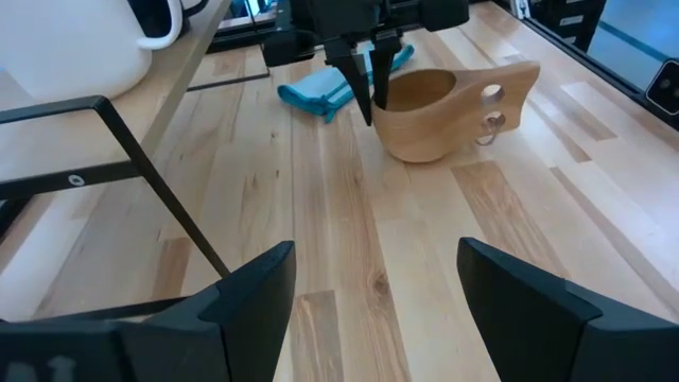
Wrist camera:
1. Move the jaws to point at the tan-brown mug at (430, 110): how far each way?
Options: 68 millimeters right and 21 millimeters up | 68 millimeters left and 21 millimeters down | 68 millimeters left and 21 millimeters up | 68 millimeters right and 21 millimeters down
68 millimeters right and 21 millimeters up
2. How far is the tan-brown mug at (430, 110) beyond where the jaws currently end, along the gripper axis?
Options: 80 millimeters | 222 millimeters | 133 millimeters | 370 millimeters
222 millimeters
